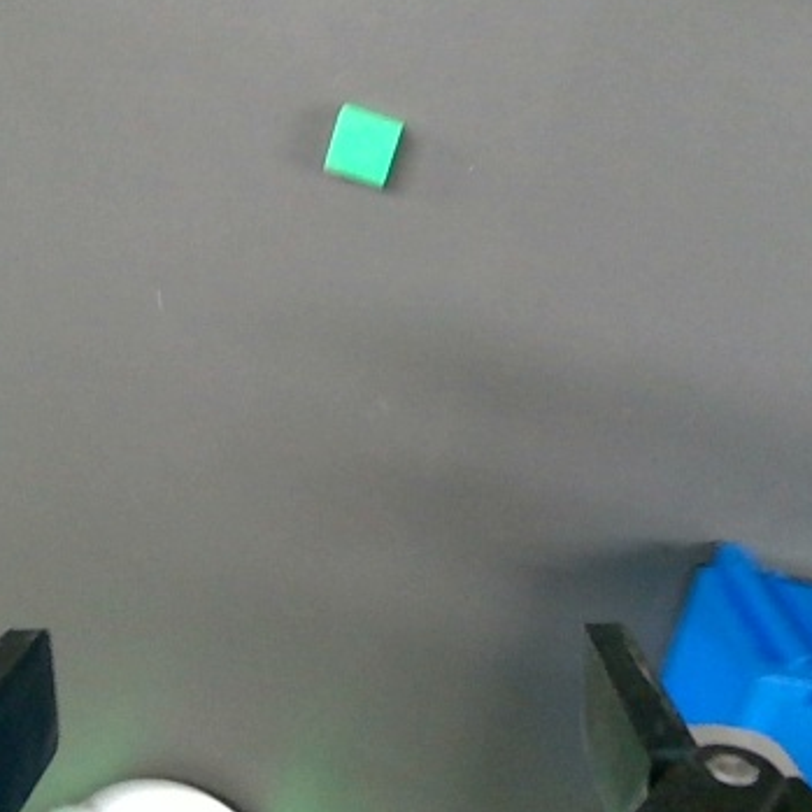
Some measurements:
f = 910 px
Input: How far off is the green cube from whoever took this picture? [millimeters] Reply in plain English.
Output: The green cube lies at roughly 529 millimeters from the camera.
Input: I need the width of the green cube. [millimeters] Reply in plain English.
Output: A gripper closing on the green cube needs an opening of about 37 millimeters.
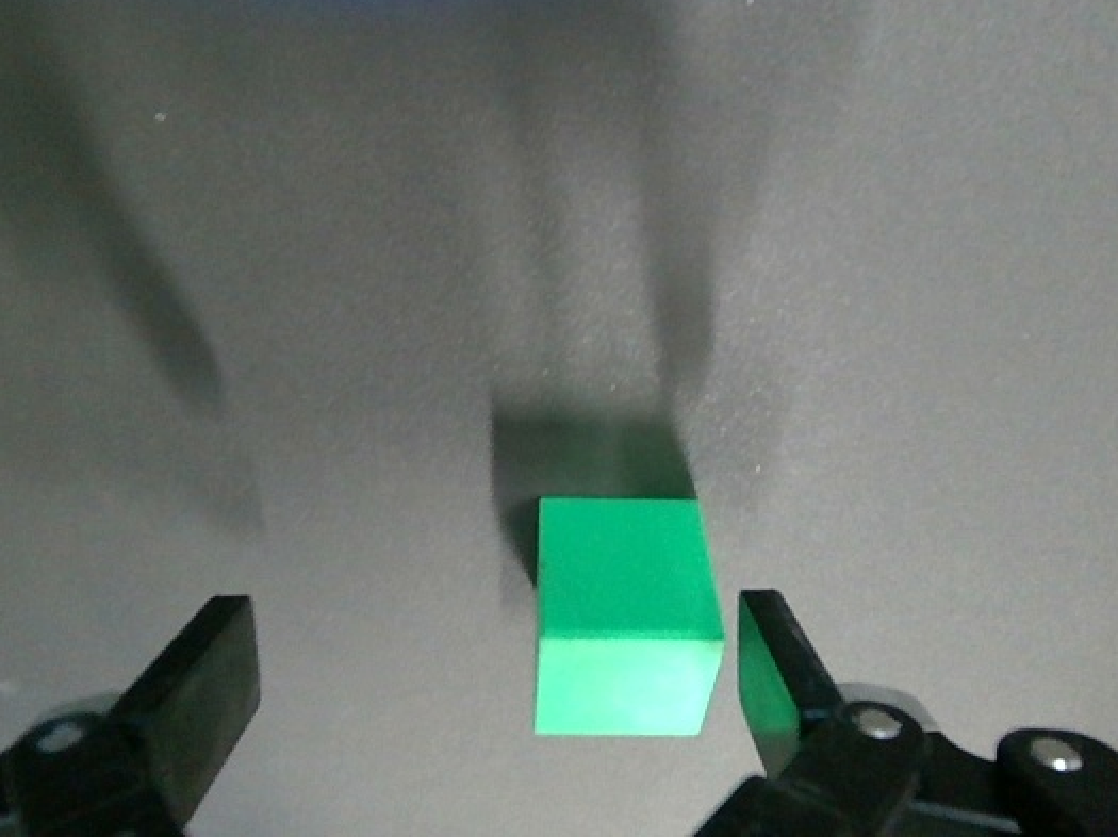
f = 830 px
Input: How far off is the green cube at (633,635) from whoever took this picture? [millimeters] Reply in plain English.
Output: The green cube at (633,635) lies at roughly 148 millimeters from the camera.
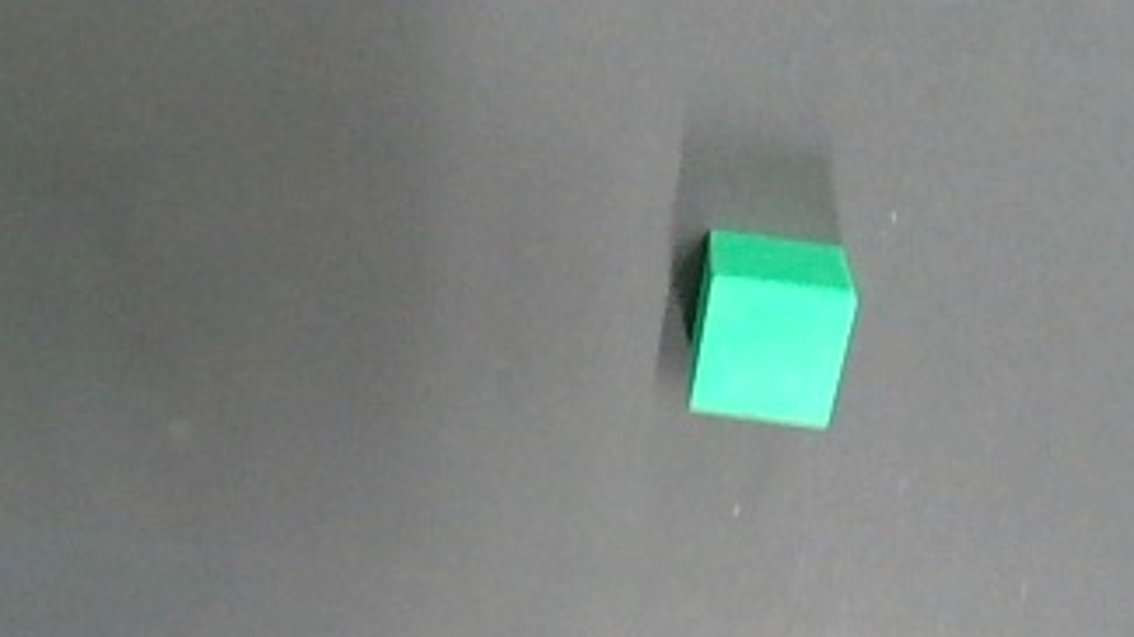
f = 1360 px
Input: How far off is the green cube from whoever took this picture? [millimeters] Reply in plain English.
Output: The green cube lies at roughly 320 millimeters from the camera.
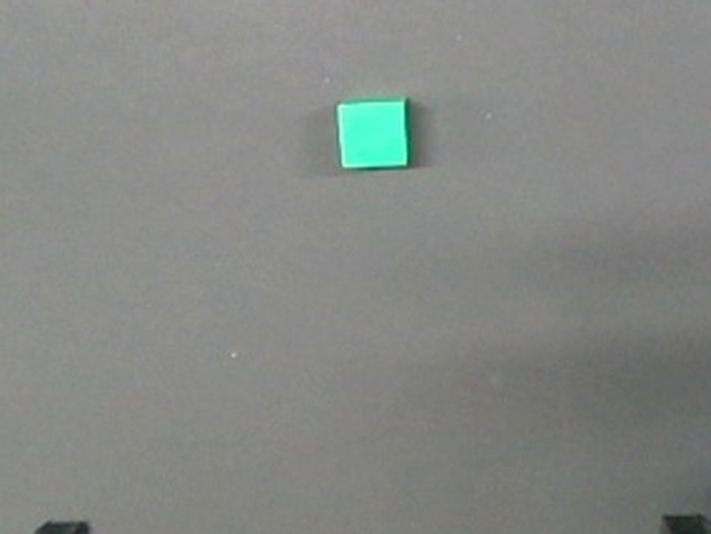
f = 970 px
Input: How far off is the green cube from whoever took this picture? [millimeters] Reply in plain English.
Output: The green cube lies at roughly 551 millimeters from the camera.
